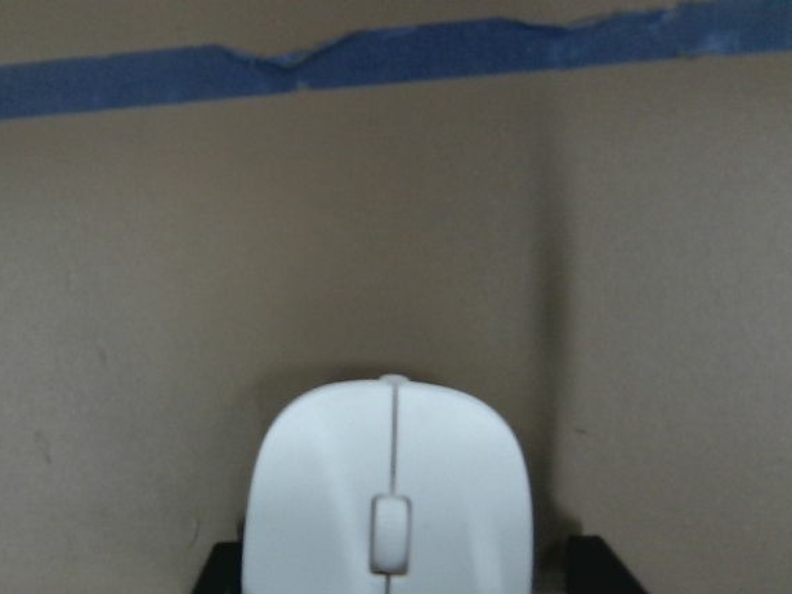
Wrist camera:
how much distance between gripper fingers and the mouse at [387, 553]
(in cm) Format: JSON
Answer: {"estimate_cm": 3.2}
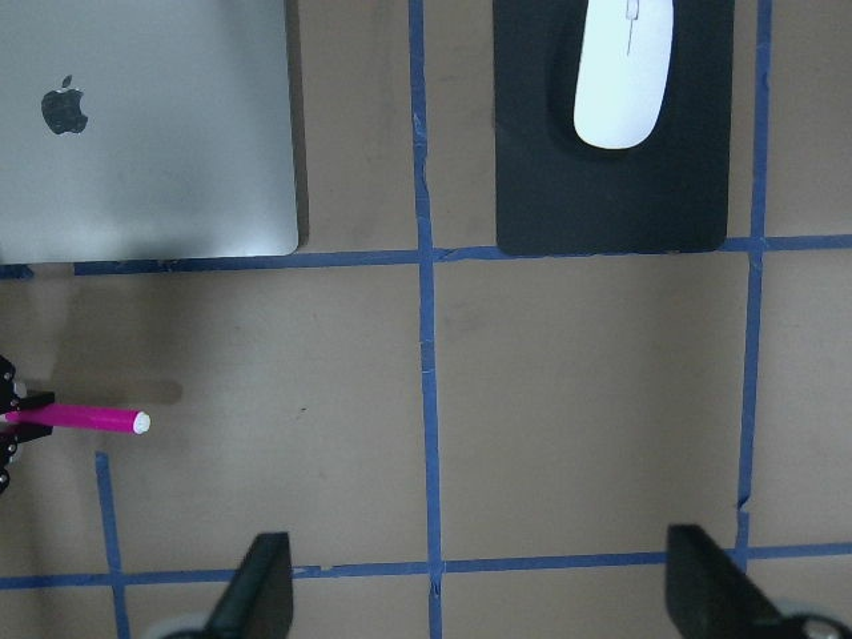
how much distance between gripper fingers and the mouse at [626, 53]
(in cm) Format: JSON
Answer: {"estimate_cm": 35.7}
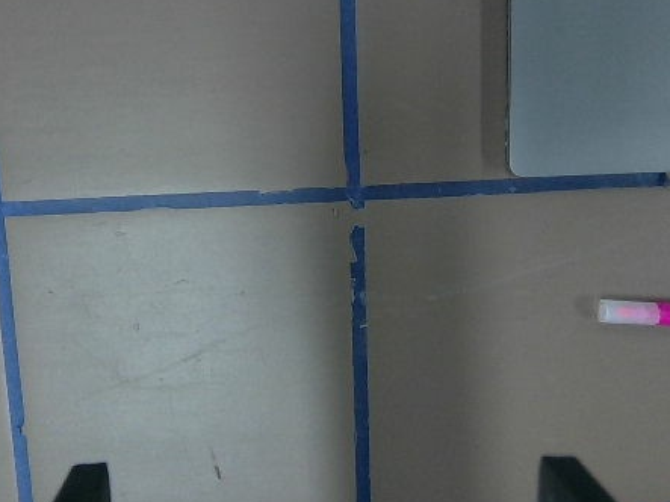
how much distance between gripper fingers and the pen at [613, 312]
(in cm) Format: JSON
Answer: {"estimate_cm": 37.7}
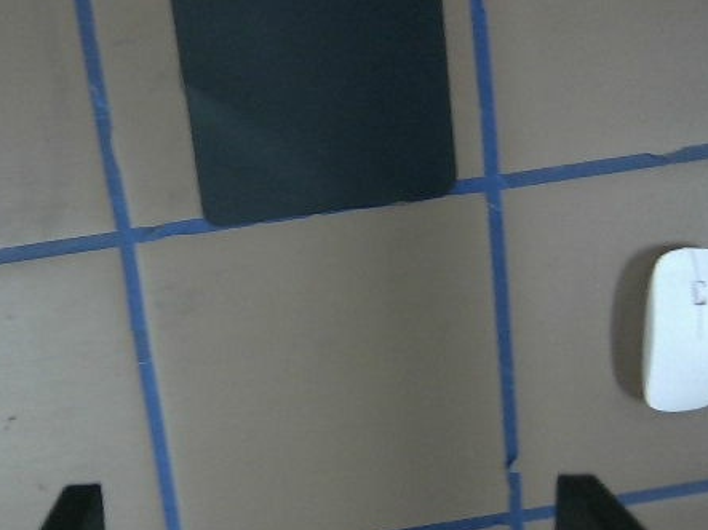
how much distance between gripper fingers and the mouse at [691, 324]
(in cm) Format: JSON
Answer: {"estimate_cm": 42.0}
